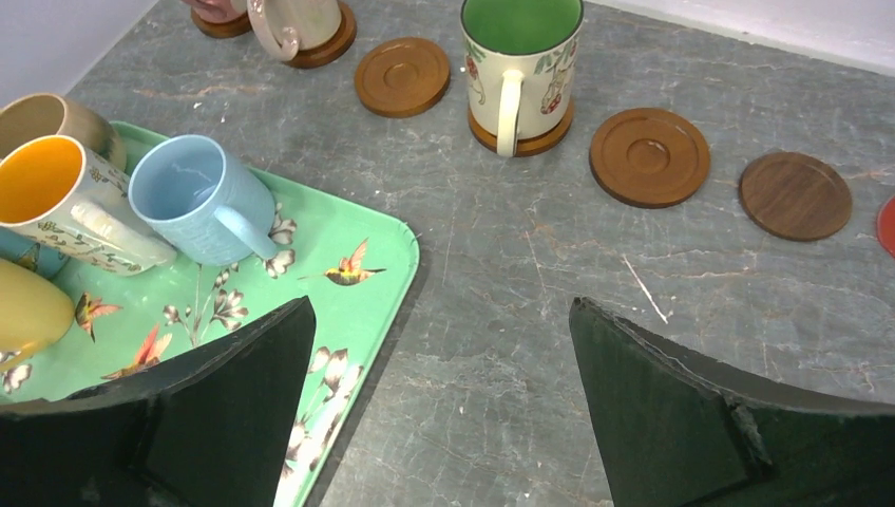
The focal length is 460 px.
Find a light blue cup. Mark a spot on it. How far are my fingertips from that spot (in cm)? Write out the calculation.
Where the fingertips would meet: at (440, 306), depth ≈ 15.0 cm
Light blue cup: at (188, 195), depth ≈ 45.5 cm
Forward = object depth - fingertip depth = 45.5 - 15.0 = 30.5 cm
Right of the fingertips ≈ -25.6 cm
Down from the fingertips ≈ -7.6 cm
Distance = sqrt(forward^2 + right^2 + down^2) = sqrt(30.5^2 + (-25.6)^2 + (-7.6)^2) = 40.5 cm
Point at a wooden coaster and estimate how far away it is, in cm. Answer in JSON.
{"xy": [794, 190], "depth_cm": 40.7}
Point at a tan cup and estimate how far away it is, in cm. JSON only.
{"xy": [35, 305], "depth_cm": 41.0}
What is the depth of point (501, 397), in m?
0.38
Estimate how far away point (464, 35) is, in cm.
37.6
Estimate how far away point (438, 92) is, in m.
0.49
